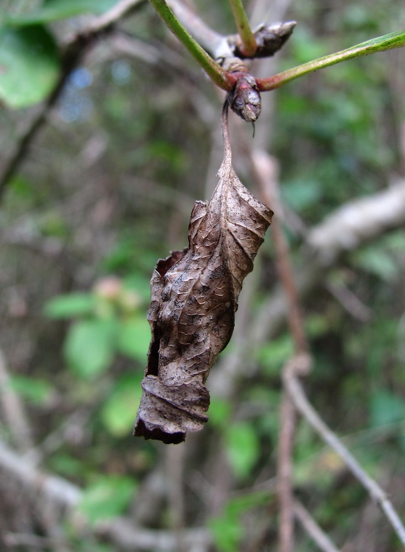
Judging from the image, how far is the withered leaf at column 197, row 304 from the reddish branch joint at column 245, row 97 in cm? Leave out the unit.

3.3

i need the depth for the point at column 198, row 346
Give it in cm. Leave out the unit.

11.1

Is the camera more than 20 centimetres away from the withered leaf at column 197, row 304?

Nope.

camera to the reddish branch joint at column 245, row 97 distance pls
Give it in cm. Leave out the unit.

10.5

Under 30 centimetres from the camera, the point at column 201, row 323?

Yep.

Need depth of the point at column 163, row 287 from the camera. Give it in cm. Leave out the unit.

11.4

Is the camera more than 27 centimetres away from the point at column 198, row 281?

Nope.

